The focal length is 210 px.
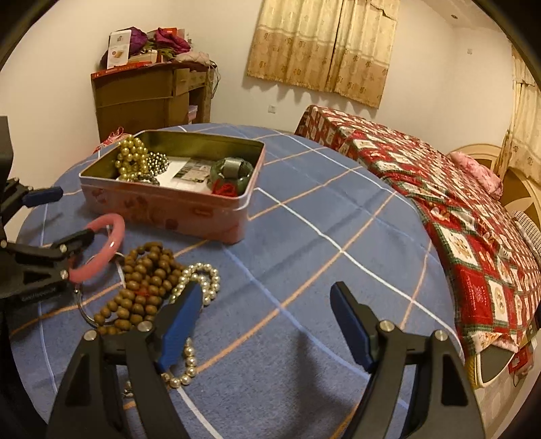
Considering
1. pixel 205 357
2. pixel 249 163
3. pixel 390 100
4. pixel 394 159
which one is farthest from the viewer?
pixel 390 100

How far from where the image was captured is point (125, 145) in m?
0.217

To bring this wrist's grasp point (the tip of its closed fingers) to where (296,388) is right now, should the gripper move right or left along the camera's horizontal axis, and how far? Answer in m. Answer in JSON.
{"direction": "right", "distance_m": 0.019}

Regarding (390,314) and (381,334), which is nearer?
(381,334)

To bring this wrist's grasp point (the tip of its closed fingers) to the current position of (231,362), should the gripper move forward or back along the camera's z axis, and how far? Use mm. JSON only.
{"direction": "back", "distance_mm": 18}

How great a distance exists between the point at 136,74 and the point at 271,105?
1558 millimetres

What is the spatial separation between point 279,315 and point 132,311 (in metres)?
0.102

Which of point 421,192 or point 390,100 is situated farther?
point 390,100

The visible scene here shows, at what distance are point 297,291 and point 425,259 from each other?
17.5 cm

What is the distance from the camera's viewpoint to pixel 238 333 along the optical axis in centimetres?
12.8

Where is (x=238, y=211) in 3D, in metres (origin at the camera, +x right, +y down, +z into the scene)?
(-0.021, -0.015, 0.166)

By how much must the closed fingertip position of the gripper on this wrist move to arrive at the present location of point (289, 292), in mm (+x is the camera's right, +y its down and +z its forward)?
(19, 13, 29)

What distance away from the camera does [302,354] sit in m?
0.120

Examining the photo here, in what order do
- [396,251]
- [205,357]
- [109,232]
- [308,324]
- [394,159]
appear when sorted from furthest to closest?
[394,159]
[396,251]
[109,232]
[308,324]
[205,357]

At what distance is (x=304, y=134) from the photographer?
1.345 m

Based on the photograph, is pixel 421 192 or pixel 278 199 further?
pixel 421 192

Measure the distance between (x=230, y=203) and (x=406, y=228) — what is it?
0.235 m

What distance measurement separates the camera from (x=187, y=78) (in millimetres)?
1023

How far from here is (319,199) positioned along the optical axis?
0.872 feet

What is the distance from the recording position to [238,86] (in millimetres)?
1832

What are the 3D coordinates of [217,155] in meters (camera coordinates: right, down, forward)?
(-0.070, -0.111, 0.290)

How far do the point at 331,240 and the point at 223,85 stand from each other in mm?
2300

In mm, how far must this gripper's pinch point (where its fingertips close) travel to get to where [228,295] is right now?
36

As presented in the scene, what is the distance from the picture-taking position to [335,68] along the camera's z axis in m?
1.588

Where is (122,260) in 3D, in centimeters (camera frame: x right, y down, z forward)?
(-12.5, 2.7, 15.1)

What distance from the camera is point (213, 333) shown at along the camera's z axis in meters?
0.125

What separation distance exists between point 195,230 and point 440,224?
417 millimetres
